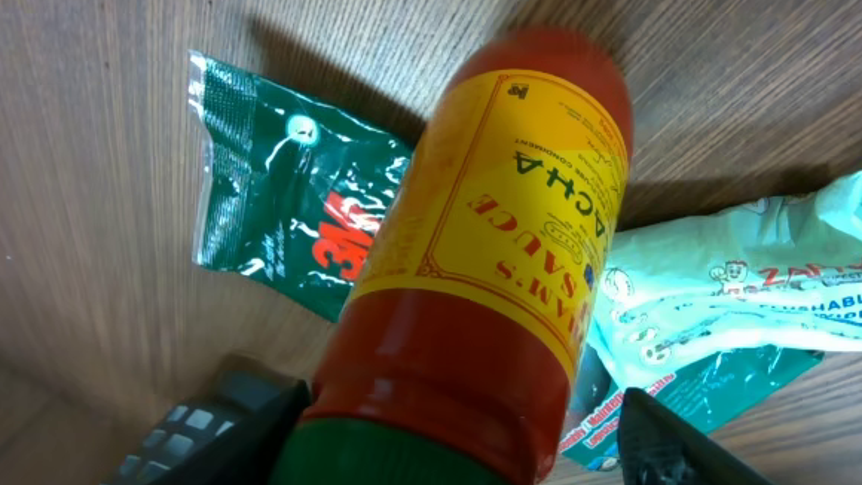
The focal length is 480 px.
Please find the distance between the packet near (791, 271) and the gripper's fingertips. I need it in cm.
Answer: 11.9cm
